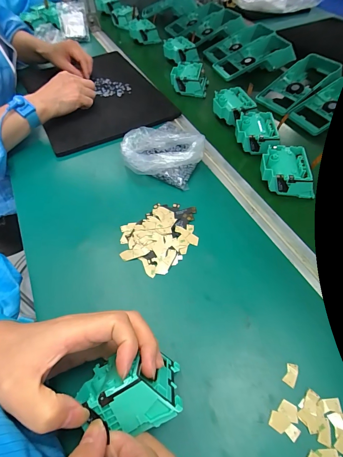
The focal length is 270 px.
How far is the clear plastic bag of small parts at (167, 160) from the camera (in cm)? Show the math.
Opposite edges: (123, 137), (197, 163)
Physical size ≈ 12.8 cm
Size in pixels = √((197 − 123)² + (163 − 137)²) = 78 px
Depth = focal length × physical size ÷ size in pixels = 270 × 12.8 ÷ 78 = 44.3 cm
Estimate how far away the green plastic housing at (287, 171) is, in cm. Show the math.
Opposite edges: (260, 173), (312, 174)
Physical size ≈ 8.0 cm
Size in pixels = √((312 − 260)² + (174 − 173)²) = 52 px
Depth = focal length × physical size ÷ size in pixels = 270 × 8.0 ÷ 52 = 41.5 cm
